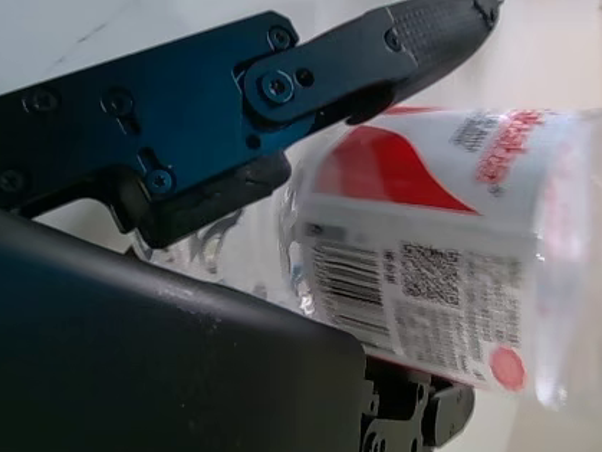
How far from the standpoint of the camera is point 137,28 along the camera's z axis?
14.4 centimetres

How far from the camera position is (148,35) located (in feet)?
0.48

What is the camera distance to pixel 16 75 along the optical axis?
4.76 inches

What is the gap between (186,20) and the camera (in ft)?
0.52
